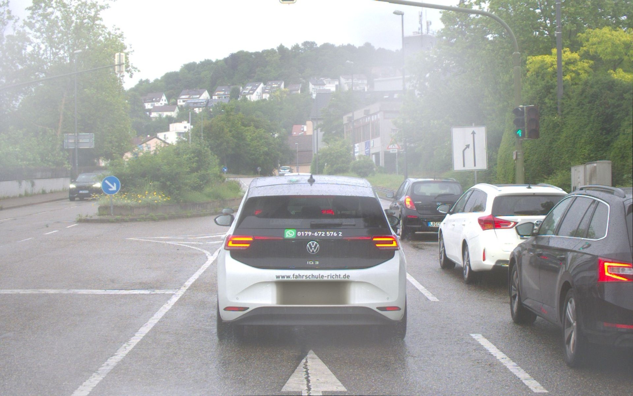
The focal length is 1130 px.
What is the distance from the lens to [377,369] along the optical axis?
951cm

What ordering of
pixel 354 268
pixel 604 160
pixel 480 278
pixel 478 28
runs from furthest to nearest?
pixel 478 28 > pixel 604 160 > pixel 480 278 > pixel 354 268

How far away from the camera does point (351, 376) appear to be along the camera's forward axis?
9.36 meters

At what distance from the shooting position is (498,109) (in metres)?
44.6

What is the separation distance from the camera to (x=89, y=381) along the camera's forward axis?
28.0 feet

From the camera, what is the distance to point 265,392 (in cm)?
807

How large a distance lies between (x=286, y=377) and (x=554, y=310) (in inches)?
107

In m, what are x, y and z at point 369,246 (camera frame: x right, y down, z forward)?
(0.48, 0.45, 9.79)

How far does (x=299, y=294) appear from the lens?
383 inches

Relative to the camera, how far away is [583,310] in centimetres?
905

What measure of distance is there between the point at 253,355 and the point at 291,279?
0.75 m

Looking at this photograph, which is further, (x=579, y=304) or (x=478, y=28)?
(x=478, y=28)

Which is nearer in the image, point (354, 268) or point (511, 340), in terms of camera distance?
point (354, 268)

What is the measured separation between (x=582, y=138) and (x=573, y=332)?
21969 millimetres

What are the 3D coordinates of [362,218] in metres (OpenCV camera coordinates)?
(0.42, 0.21, 9.86)

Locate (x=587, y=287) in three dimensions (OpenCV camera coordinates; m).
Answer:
(2.00, 0.68, 8.27)

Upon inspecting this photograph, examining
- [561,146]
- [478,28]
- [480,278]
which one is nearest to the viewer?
[480,278]

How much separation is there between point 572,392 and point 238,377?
9.21ft

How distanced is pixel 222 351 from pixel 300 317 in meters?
0.83

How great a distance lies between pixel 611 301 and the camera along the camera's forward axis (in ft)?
27.7

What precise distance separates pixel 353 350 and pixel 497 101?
3545 cm

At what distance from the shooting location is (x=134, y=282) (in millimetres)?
16283

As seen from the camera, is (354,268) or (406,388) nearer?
(406,388)
